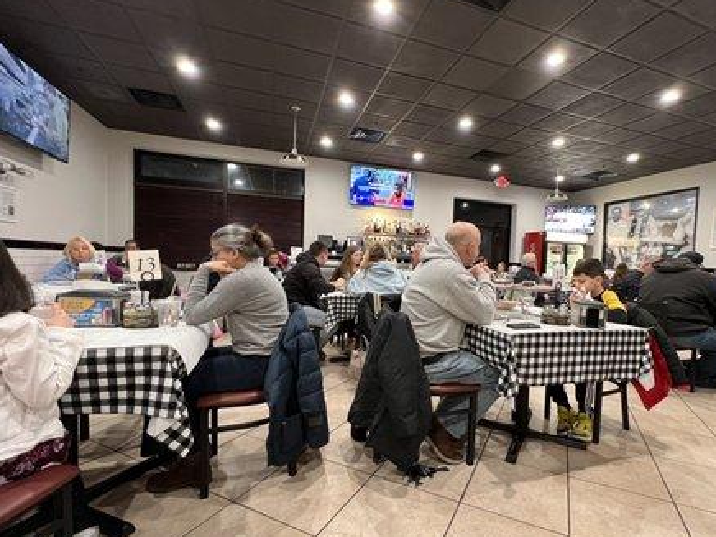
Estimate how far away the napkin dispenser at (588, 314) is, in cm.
231.8
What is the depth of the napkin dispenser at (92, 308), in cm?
189.1
